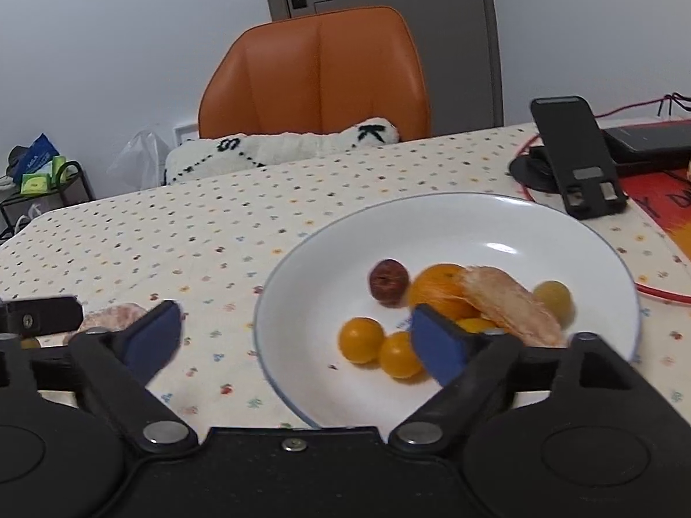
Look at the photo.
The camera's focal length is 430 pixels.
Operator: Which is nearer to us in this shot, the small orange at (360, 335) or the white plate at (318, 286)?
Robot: Pretty sure it's the small orange.
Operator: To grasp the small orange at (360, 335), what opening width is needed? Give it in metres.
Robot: 0.023 m, roughly.
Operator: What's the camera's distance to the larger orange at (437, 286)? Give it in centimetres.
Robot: Estimated at 21.2 cm.
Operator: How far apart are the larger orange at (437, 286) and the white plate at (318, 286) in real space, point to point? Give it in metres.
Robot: 0.083 m or so.
